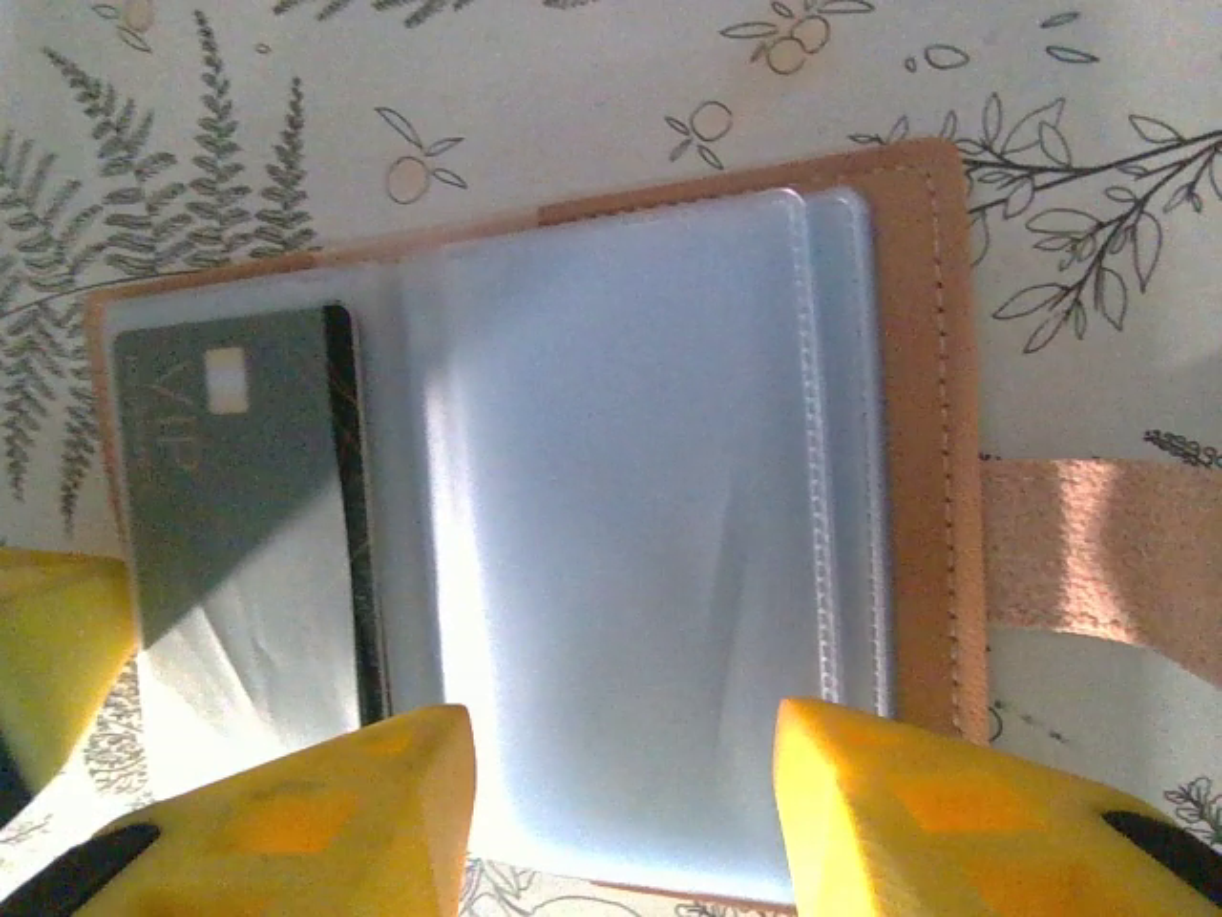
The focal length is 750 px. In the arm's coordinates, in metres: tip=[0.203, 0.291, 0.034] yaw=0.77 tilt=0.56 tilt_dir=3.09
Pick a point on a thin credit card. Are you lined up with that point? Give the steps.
Thin credit card: pixel (239, 409)
Spot straight below the gripper: (664, 703)
Gap right in the picture ≈ -0.072 m
Gap up in the picture ≈ 0.043 m
Picture right, in the arm's axes = (cos(yaw), sin(yaw)) = (cos(0.77), sin(0.77)) = (0.718, 0.696)
Picture up, in the arm's axes = (-sin(yaw), cos(yaw)) = (-0.696, 0.718)
Move = gap right · picture right + gap up · picture up = -0.072 · (0.718, 0.696) + 0.043 · (-0.696, 0.718) = (-0.082, -0.019) m
Goal = tip + move = (0.203, 0.291) + (-0.082, -0.019) = (0.121, 0.272) m
Length of the move = √((-0.082)² + (-0.019)²) = 0.084 m
Lined up (within 0.02 m)? 0.084 ≥ 0.02, so no
